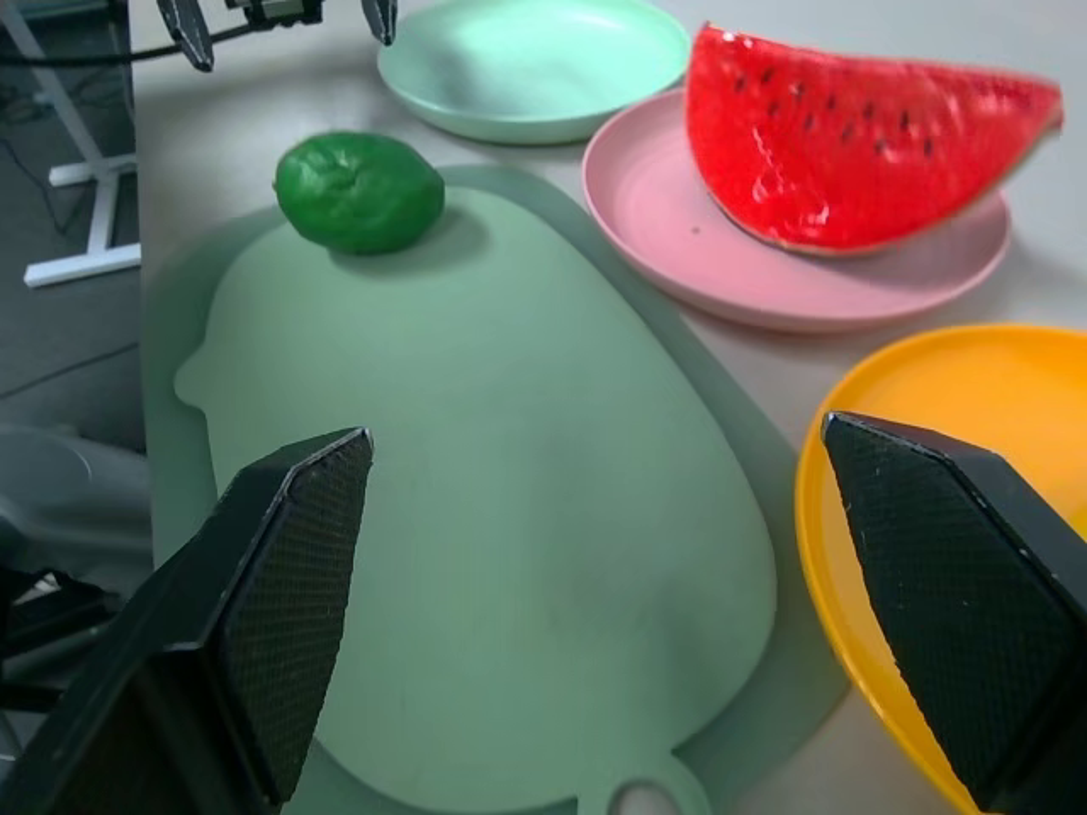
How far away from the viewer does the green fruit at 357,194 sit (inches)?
10.9
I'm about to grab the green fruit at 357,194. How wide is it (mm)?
50
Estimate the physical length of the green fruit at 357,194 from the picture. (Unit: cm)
7.0
